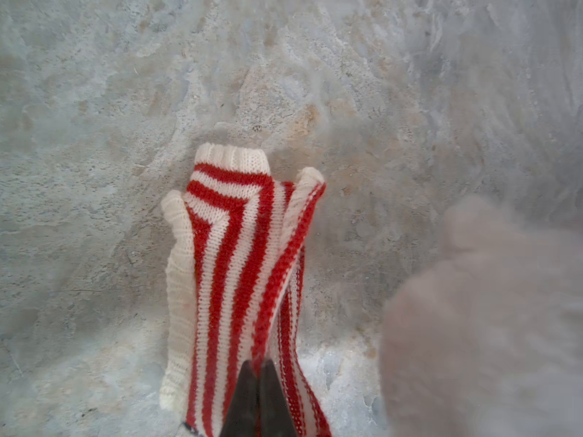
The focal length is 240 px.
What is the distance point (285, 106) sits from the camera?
7.55 inches

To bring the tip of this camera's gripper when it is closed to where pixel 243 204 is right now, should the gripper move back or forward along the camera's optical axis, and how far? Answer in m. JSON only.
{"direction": "forward", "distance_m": 0.048}

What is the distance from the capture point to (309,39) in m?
0.203

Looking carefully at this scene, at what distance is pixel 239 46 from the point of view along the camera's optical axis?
18.2 centimetres

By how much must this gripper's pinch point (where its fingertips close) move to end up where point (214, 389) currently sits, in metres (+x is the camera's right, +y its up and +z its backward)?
(-0.021, -0.017, -0.013)

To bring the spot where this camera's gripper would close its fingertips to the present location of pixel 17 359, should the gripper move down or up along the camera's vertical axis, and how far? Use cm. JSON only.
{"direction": "down", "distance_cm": 2.4}

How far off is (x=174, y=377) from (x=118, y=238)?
9.3 centimetres

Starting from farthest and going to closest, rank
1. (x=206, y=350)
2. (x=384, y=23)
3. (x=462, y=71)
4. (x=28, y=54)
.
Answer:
(x=462, y=71) > (x=384, y=23) > (x=28, y=54) > (x=206, y=350)

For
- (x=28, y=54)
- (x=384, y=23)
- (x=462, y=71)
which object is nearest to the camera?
(x=28, y=54)

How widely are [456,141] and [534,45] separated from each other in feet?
0.444

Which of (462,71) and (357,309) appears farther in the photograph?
(462,71)

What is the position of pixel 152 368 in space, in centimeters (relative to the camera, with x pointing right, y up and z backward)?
(-9.3, -9.3, -14.6)

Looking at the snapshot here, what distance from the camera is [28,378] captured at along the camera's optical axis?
12.2cm

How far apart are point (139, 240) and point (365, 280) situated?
0.568 ft

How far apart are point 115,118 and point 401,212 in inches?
8.95

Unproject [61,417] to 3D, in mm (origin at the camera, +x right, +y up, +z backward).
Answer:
(-143, -116, -126)

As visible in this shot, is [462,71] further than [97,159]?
Yes

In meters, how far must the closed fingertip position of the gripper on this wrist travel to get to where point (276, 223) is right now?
0.065

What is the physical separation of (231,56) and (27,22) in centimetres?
12.7

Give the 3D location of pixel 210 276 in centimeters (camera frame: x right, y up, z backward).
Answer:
(-4.3, -2.9, -12.2)

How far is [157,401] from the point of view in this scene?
0.146 metres

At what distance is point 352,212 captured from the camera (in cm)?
20.6

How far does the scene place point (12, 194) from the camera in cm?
12.6

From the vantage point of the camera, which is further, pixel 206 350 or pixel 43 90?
pixel 43 90

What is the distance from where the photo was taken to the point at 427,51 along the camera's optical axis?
0.242 meters

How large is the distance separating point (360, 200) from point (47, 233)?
22.1cm

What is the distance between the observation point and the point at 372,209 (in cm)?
21.3
